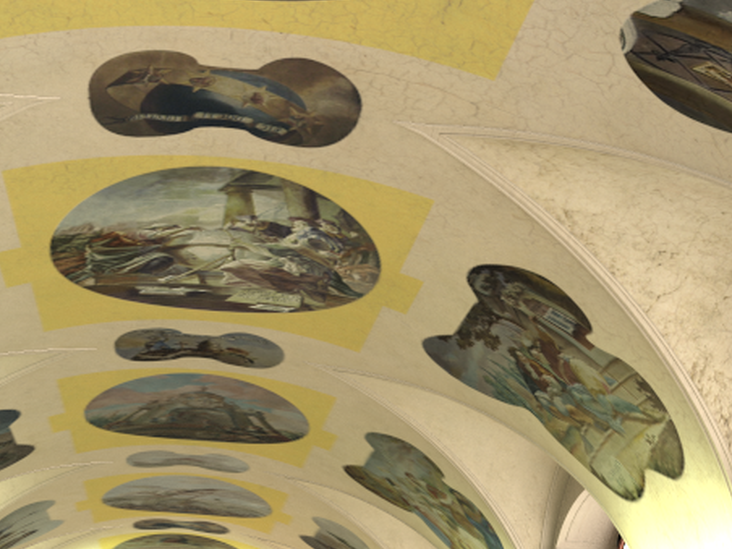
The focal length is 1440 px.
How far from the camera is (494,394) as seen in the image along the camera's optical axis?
1837 cm

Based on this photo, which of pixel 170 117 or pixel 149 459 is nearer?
pixel 170 117

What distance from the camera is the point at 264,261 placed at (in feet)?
55.4

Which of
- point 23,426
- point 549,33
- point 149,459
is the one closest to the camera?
point 549,33

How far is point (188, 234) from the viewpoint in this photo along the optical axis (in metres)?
16.2

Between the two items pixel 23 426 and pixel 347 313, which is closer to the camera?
pixel 347 313

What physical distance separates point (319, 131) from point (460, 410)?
820 centimetres

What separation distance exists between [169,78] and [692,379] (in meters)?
5.97

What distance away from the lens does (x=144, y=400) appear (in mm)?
23212

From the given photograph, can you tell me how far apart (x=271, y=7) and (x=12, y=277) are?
6.47 metres

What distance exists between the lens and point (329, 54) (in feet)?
39.8

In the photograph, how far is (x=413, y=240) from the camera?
15.4 metres

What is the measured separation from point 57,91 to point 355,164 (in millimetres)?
3015

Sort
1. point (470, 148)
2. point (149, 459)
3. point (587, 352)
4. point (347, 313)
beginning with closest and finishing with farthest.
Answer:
1. point (470, 148)
2. point (587, 352)
3. point (347, 313)
4. point (149, 459)

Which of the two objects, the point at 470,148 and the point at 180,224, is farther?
the point at 180,224

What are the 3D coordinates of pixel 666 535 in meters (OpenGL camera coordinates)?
(3.42, -2.98, -16.64)

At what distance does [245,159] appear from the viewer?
14243 millimetres

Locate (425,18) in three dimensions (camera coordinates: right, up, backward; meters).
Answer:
(0.43, 1.94, -11.41)

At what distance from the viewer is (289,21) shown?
1171 centimetres

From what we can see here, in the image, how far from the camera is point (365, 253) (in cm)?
1609

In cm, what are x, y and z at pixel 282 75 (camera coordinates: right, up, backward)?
(-73, 169, -1256)

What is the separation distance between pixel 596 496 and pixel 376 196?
18.7ft

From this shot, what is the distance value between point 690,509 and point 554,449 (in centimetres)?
282
